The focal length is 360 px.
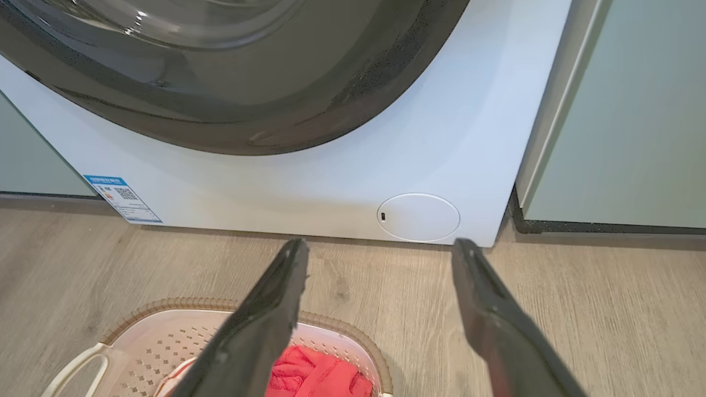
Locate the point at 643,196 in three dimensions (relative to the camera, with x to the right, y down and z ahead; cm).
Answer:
(35.1, -0.2, 40.8)

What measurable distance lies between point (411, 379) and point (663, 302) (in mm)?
369

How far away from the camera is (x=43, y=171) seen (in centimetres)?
56.5

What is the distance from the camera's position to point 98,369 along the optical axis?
0.352m

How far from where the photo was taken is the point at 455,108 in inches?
13.08

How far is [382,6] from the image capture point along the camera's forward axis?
0.244 metres

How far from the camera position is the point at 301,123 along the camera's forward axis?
1.078 ft

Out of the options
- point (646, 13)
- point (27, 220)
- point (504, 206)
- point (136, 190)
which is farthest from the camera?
point (27, 220)

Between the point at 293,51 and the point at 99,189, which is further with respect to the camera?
the point at 99,189

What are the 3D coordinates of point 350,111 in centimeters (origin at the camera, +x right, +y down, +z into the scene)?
(-0.3, -7.5, 30.7)

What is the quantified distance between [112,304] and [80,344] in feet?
0.210

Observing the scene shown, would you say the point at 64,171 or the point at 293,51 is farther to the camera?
the point at 64,171

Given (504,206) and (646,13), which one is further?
(504,206)

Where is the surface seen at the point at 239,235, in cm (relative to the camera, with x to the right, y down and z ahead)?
(-19.1, 6.2, 61.5)

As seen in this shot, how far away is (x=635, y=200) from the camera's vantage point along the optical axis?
1.364 ft

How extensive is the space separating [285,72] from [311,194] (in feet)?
0.638

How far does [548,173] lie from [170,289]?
1.834 ft

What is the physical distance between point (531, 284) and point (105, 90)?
0.567 metres

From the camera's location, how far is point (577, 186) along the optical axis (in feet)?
1.348

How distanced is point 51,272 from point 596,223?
853mm

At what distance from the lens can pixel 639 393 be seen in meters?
0.401

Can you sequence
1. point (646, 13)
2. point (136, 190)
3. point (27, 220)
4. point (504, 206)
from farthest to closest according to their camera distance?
point (27, 220), point (136, 190), point (504, 206), point (646, 13)

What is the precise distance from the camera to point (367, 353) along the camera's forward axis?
33.1 centimetres
